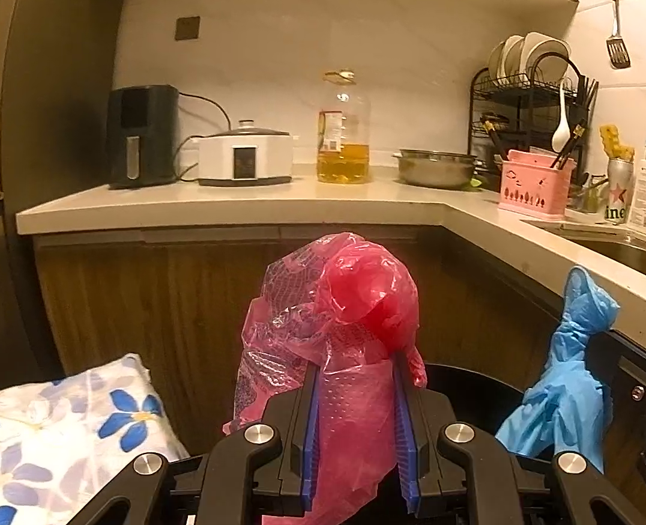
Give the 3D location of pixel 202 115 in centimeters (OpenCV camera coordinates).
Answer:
(-41.4, -49.2, 113.6)

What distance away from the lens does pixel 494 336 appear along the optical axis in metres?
0.58

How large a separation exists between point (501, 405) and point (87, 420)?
16.59 inches

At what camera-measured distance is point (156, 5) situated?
100.0cm

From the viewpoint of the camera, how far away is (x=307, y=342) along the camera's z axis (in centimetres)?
12.4

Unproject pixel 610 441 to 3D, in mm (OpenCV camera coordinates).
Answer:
(318, 200, 285)

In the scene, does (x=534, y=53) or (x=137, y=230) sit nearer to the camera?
(x=137, y=230)

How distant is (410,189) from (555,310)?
24.25 inches

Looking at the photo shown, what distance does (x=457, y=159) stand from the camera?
103.9cm

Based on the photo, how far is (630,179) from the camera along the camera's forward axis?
0.69 meters

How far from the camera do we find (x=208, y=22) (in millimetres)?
1052

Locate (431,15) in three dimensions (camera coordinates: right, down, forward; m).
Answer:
(0.376, -0.916, 1.102)

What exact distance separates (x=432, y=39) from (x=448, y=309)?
998 millimetres

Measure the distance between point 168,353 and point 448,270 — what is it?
2.174 ft

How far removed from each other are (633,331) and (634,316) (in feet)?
0.05

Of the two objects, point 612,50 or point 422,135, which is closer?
point 612,50

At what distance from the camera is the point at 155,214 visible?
694 millimetres

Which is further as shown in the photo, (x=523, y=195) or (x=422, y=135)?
(x=422, y=135)

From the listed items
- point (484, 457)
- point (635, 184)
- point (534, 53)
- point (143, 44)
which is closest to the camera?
point (484, 457)

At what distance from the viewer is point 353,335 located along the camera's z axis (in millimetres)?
118

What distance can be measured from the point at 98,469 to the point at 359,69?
1.28 metres

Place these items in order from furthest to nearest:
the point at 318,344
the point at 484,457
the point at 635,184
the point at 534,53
the point at 534,53 → the point at 635,184 → the point at 318,344 → the point at 484,457

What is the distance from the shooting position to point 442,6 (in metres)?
1.09
